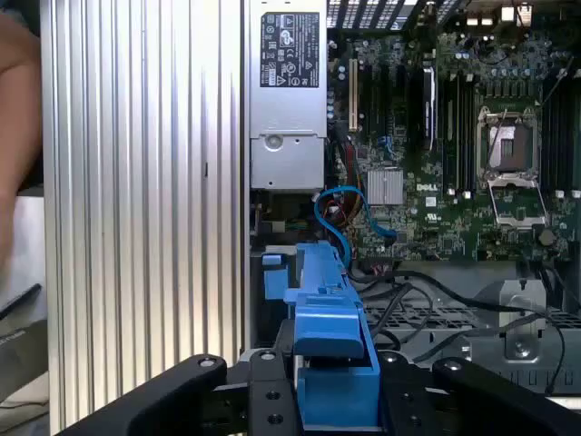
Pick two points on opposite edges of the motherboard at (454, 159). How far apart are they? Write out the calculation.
True span ≈ 28.3 cm
Edge pixels: (453, 32), (455, 259)
Span in the image = √((455 − 453)² + (259 − 32)²) = 227 px
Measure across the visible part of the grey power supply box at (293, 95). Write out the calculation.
True span ≈ 6.5 cm
Edge pixels: (250, 95), (326, 95)
Span in the image = 326 − 250 = 76 px
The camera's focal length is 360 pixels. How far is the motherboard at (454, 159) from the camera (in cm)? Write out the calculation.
Distance = focal length × true span / span in the image = 360 × 28.3 / 227 = 44.9 cm
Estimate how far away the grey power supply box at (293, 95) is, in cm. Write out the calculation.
Distance = focal length × true span / span in the image = 360 × 6.5 / 76 = 30.8 cm
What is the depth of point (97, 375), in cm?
47.7
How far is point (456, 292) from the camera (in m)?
0.471
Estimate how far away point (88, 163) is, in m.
0.471
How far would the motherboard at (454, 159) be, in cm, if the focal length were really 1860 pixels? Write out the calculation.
Distance = focal length × true span / span in the image = 1860 × 28.3 / 227 = 231.9 cm
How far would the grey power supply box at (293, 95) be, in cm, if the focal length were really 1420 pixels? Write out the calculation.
Distance = focal length × true span / span in the image = 1420 × 6.5 / 76 = 121.4 cm
